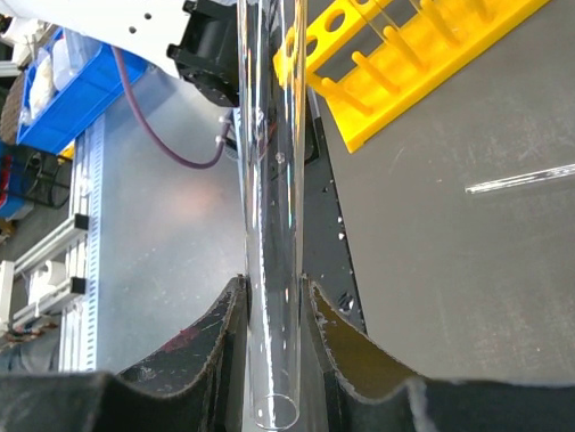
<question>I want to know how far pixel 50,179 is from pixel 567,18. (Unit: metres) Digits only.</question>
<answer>3.448</answer>
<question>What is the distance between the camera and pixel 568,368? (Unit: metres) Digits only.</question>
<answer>0.291</answer>
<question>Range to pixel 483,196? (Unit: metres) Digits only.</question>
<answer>0.358</answer>
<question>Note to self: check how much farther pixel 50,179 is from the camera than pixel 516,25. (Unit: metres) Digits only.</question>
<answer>2.832</answer>
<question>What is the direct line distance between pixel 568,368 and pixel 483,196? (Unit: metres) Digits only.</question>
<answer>0.138</answer>
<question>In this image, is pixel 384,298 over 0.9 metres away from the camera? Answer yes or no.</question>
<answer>no</answer>
